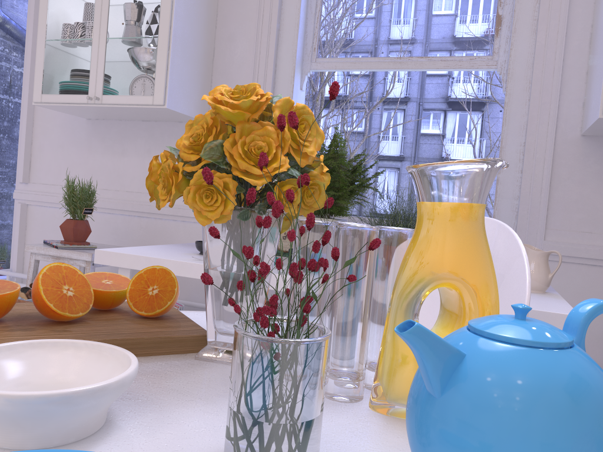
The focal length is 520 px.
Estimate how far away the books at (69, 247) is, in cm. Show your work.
Endpoints: (43, 243), (97, 247)
True size: about 26.2 cm
Apparent size = sqrt((97 - 43)^2 + (247 - 243)^2) = 54 px
Distance from the camera = focal length * true size / apparent size = 520 * 26.2 / 54 = 252.3 cm
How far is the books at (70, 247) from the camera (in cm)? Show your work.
Endpoints: (44, 243), (97, 247)
True size: about 26.1 cm
Apparent size = sqrt((97 - 44)^2 + (247 - 243)^2) = 53 px
Distance from the camera = focal length * true size / apparent size = 520 * 26.1 / 53 = 256.1 cm
